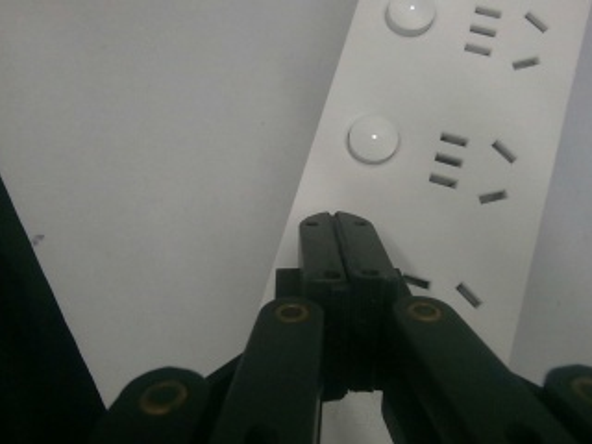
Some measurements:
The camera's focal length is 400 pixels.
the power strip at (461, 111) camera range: 12 cm
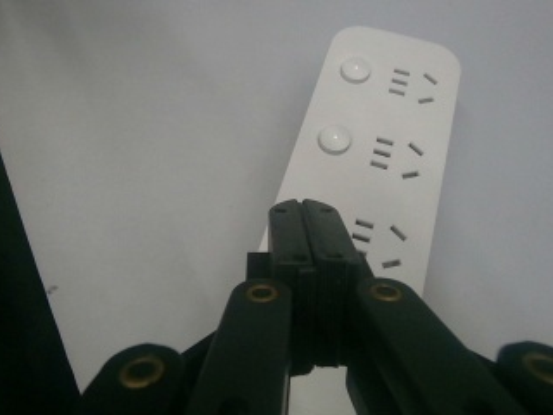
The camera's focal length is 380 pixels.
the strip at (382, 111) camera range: 18 cm
